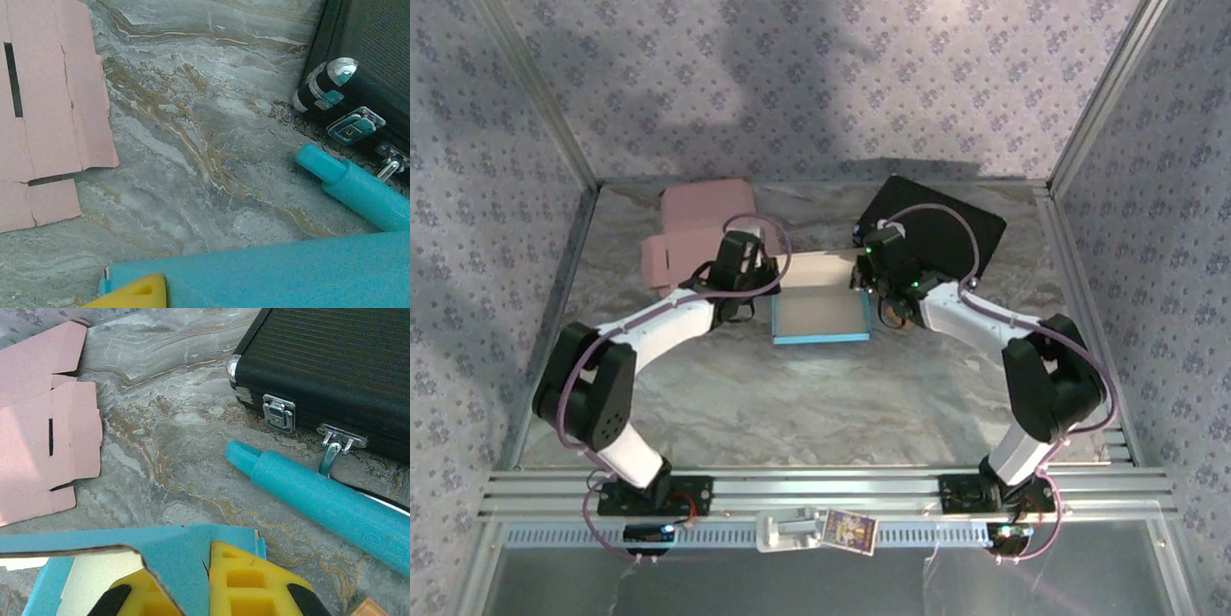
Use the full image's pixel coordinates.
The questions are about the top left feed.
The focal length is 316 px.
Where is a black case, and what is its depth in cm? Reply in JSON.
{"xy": [376, 47], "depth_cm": 25.9}
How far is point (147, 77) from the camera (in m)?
0.26
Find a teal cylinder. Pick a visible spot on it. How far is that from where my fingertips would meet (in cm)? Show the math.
Where the fingertips would meet: pixel (168, 294), depth ≈ 9.3 cm
Teal cylinder: pixel (360, 195), depth ≈ 25.4 cm
Forward = object depth - fingertip depth = 25.4 - 9.3 = 16.1 cm
Right of the fingertips ≈ 15.9 cm
Down from the fingertips ≈ -1.9 cm
Distance = √(forward² + right² + down²) = √(16.1² + 15.9² + (-1.9)²) = 22.7 cm
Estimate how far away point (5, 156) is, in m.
0.19
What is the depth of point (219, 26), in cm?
30.3
